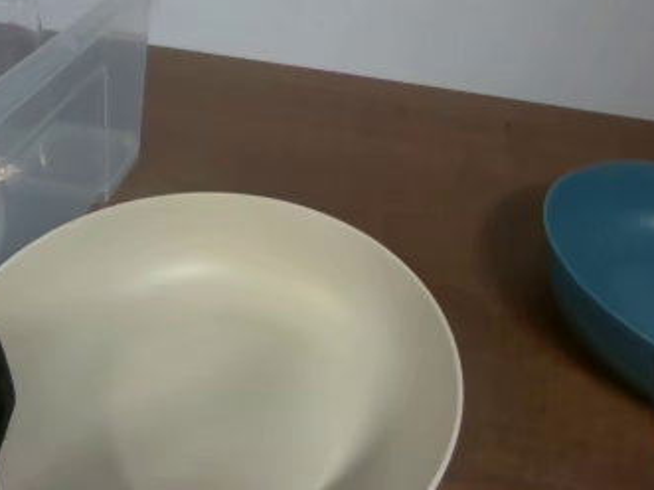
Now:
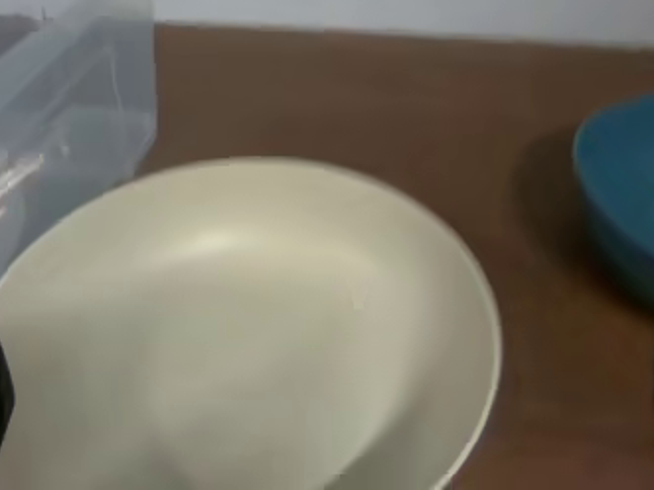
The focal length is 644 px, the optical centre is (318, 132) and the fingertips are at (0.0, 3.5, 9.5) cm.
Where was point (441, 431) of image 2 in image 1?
[402, 471]
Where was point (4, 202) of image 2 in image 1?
out of view
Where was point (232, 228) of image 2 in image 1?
[210, 258]
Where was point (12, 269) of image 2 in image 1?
out of view
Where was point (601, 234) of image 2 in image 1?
[563, 293]
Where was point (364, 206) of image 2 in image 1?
[338, 248]
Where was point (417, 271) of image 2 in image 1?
[385, 315]
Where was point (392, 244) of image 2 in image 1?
[362, 286]
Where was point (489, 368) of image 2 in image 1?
[452, 414]
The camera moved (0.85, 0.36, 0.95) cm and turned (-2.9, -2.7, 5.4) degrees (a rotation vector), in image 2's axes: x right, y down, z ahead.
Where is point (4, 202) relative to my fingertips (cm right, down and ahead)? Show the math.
Match in image 1: out of view, so can't triangulate
Depth: about 25.8 cm
Right of the camera = (x - centre x) * depth / focal length = (4 - 318) * 25.8 / 644 = -12.6 cm
Down from the camera = (y - centre y) * depth / focal length = (202 - 132) * 25.8 / 644 = 2.8 cm
From the fingertips = (right, down, depth) - fingertips = (-12.6, 2.8, 25.8) - (0.0, 3.5, 9.5) = (-12.6, -0.7, 16.3) cm
Is that point where the fingertips would close? no
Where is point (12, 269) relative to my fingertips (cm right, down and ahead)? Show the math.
Match in image 1: out of view, so can't triangulate
Depth: about 26.2 cm
Right of the camera = (x - centre x) * depth / focal length = (12 - 318) * 26.2 / 644 = -12.4 cm
Down from the camera = (y - centre y) * depth / focal length = (269 - 132) * 26.2 / 644 = 5.6 cm
From the fingertips = (right, down, depth) - fingertips = (-12.4, 5.6, 26.2) - (0.0, 3.5, 9.5) = (-12.4, 2.1, 16.7) cm
Is that point where the fingertips would close? no
